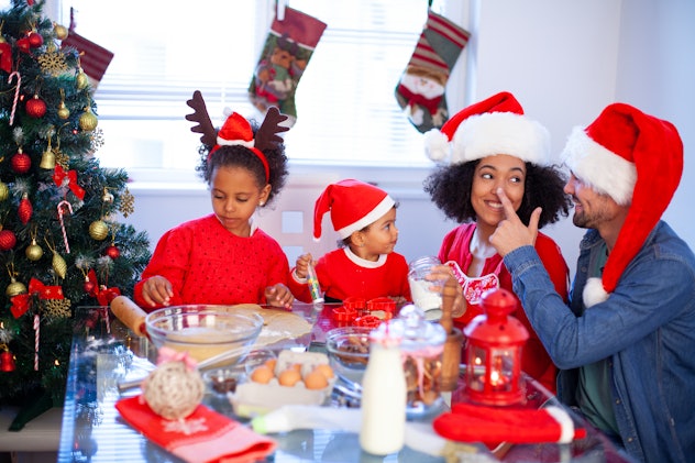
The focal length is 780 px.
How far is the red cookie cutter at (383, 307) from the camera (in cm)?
209.8
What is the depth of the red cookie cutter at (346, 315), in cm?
203.0
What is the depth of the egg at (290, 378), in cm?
138.6
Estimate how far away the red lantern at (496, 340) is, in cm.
136.5
